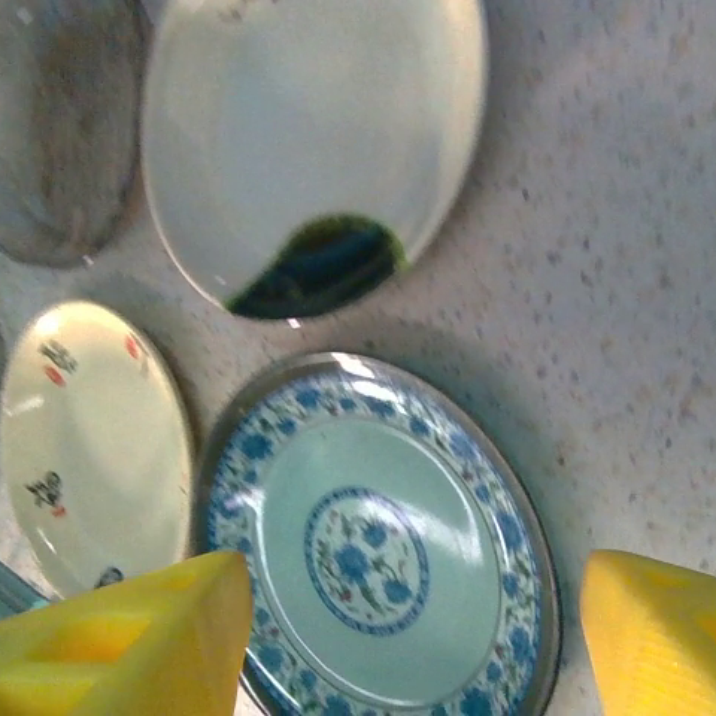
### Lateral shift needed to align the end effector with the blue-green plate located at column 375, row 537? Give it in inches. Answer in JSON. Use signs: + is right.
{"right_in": -0.5}

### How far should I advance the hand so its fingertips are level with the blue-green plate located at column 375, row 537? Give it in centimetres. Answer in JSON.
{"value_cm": 9.1}

